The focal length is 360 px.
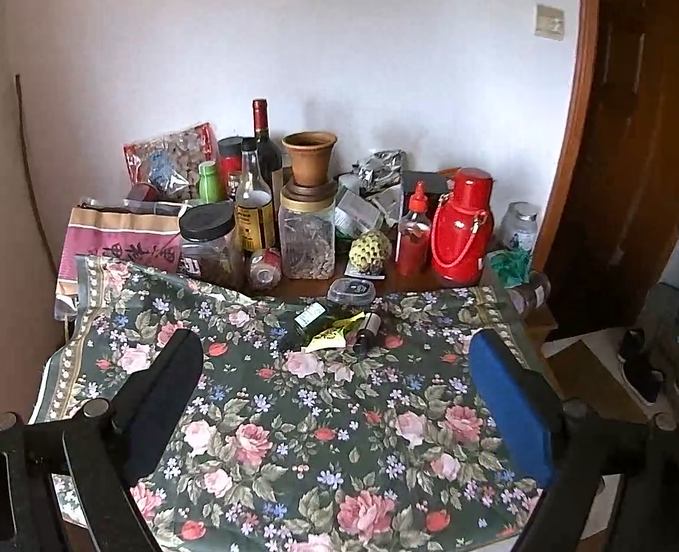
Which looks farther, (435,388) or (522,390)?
(435,388)

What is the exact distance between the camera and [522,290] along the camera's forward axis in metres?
0.859

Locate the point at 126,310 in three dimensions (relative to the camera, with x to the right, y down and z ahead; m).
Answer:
(-0.339, 0.064, 0.507)

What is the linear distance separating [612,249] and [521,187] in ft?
3.404

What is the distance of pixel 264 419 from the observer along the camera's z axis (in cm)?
42.4

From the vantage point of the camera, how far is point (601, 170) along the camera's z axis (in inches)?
55.11

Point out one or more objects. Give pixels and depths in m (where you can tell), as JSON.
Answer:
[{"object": "small brown bottle", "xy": [367, 329], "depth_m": 0.518}, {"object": "red flask", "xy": [463, 227], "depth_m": 0.555}, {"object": "floral tablecloth", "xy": [312, 421], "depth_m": 0.424}, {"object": "wooden door", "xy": [646, 92]}, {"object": "clay pot", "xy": [310, 156], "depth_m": 0.524}, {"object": "clear lidded box", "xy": [349, 290]}]

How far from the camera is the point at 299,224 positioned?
0.584m

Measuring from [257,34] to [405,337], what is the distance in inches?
26.50

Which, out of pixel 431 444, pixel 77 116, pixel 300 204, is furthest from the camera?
pixel 77 116

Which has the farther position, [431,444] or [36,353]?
[36,353]

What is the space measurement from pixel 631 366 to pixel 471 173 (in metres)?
1.409

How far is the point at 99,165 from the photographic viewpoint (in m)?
0.774

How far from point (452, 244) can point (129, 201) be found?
0.633 m

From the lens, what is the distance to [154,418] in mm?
79

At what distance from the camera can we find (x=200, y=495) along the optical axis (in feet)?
1.100

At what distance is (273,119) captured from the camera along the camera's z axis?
2.502 ft

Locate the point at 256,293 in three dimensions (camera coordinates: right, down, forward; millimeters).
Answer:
(-143, 31, 615)
